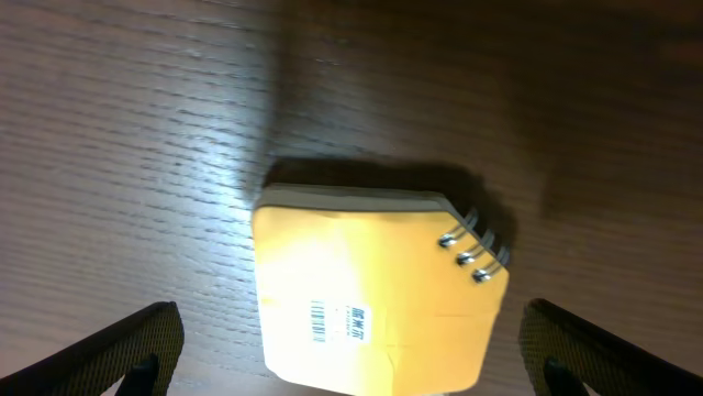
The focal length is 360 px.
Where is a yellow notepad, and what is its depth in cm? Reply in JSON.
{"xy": [379, 312], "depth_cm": 11.7}
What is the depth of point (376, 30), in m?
0.093
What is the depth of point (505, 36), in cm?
9.3
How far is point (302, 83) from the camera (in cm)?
10.1
